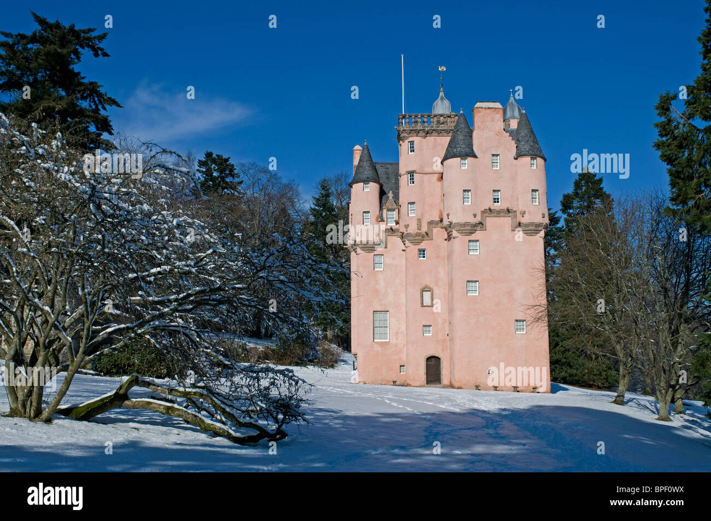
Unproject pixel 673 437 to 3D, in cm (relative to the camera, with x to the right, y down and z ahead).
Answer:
(1184, 658, 2003)

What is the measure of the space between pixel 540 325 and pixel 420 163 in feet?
43.2

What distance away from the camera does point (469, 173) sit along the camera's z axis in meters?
34.4

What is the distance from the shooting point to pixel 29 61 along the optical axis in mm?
28031

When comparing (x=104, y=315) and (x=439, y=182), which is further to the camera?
(x=439, y=182)

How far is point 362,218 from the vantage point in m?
37.7

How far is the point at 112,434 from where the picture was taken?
35.4ft

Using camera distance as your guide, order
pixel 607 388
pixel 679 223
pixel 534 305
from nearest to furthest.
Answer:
pixel 679 223, pixel 534 305, pixel 607 388

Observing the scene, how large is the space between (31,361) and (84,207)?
147 inches

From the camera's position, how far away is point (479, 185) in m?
34.7

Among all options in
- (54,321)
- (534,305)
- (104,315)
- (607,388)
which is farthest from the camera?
(607,388)

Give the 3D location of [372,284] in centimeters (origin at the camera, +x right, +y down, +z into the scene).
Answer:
(113, 160, 3656)

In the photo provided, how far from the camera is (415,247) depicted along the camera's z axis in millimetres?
36188

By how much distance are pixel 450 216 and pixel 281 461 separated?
2537 centimetres

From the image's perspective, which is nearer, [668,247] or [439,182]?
[668,247]

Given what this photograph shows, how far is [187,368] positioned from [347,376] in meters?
28.7

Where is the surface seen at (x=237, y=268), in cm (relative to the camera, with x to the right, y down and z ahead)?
(-267, 19, 1214)

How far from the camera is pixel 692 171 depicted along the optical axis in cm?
1794

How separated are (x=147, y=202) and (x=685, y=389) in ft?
85.7

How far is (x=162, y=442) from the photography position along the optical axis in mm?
11008

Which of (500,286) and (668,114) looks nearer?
(668,114)

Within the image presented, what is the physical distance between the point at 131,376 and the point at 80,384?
888cm

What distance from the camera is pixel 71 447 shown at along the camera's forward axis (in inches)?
369
